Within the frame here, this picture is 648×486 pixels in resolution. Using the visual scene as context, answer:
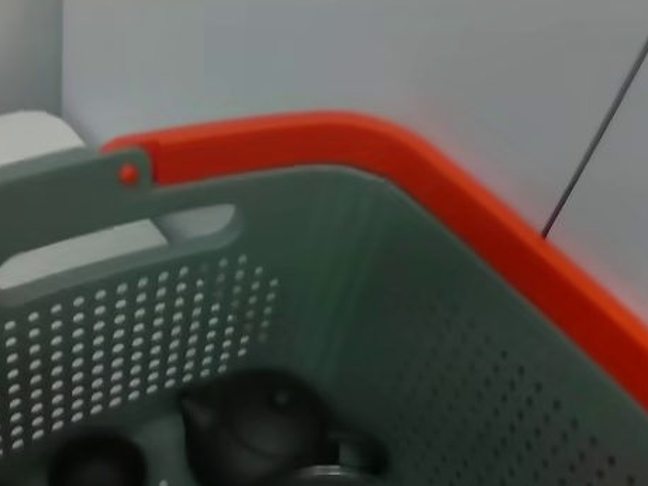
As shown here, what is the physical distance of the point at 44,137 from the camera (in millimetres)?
642

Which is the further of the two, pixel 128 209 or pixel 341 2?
pixel 341 2

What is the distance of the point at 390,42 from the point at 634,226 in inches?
5.58

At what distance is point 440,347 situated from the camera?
417 millimetres

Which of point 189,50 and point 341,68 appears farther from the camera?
point 189,50

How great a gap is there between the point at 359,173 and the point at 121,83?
0.881ft

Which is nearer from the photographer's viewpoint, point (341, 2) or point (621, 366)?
point (621, 366)

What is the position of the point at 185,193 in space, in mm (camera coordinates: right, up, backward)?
(-59, 21, -362)

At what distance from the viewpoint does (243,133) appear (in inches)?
14.25

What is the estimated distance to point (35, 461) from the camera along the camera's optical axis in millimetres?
423

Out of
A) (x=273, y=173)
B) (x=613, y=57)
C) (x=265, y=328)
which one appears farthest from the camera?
(x=265, y=328)

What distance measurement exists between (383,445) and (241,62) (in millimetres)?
233

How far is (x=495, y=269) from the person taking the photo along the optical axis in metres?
0.378

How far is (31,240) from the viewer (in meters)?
0.332

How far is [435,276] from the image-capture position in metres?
0.403

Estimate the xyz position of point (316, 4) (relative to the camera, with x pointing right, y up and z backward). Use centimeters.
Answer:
(-0.4, 12.1, -43.7)

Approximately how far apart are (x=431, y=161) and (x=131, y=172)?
0.134 m

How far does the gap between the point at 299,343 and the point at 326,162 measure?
134 mm

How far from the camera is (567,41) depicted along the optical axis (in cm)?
33.2

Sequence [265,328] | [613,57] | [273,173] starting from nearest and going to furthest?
1. [613,57]
2. [273,173]
3. [265,328]

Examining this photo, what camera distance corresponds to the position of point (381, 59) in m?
0.410

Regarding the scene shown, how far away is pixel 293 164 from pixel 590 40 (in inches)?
5.34

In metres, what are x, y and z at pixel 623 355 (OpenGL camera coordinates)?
(0.119, -0.045, -0.343)
